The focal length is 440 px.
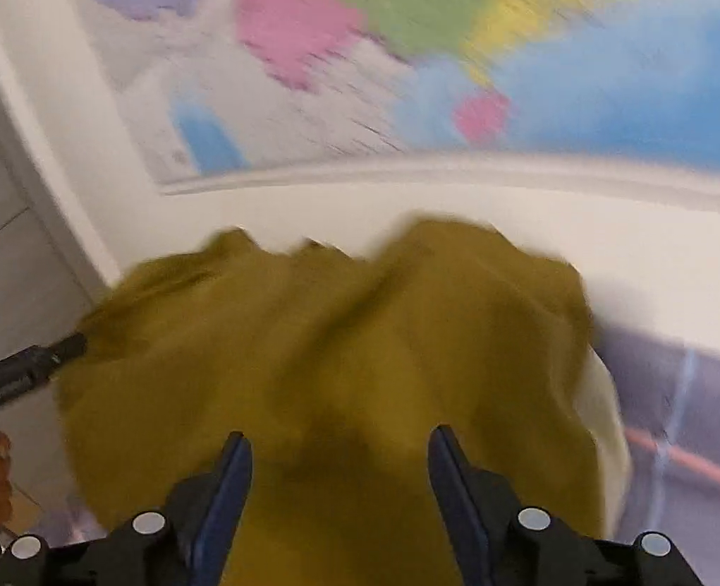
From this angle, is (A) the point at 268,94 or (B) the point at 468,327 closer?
(B) the point at 468,327

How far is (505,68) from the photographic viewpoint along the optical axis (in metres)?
0.188

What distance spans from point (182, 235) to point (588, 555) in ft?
1.951

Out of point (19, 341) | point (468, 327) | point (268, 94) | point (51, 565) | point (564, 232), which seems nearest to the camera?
point (51, 565)

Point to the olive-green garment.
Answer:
(334, 382)

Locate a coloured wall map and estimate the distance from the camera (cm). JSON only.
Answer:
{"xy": [475, 15], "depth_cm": 17.8}

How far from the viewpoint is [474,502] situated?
79 mm

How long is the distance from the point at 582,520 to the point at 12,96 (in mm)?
1298

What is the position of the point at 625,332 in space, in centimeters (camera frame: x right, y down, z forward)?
(16.2, 2.0, 22.9)

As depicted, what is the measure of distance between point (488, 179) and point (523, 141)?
0.035 m

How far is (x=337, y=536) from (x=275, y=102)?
29.4cm

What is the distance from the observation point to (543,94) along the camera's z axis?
0.606 feet

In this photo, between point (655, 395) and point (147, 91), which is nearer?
point (655, 395)

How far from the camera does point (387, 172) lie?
0.287 m

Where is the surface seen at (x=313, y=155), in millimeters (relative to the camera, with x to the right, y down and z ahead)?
(-34, -106, 320)

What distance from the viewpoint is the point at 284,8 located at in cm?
24.0

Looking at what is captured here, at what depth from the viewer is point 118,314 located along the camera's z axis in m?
0.369

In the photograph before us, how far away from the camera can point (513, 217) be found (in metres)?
0.244

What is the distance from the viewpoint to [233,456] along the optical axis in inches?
3.74
